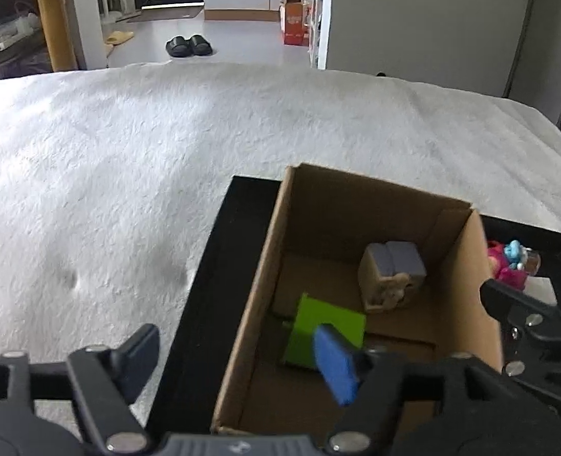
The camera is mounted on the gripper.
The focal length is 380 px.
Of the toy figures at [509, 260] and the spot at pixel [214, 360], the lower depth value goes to the spot at pixel [214, 360].
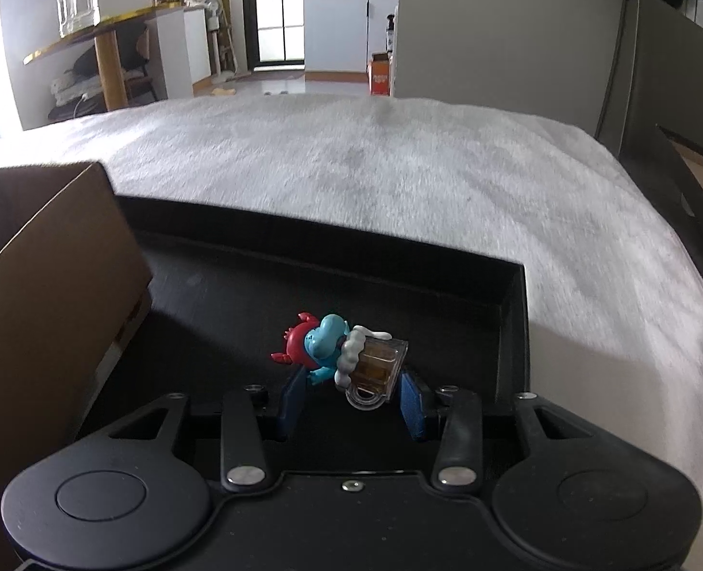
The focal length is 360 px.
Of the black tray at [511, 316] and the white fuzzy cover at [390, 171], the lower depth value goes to the black tray.
